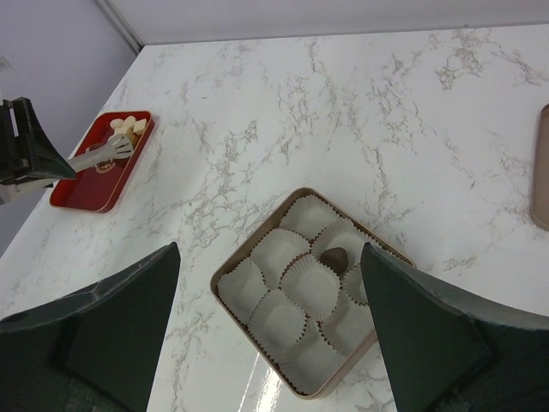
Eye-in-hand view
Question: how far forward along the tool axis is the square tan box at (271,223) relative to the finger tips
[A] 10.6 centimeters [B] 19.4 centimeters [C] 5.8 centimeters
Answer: B

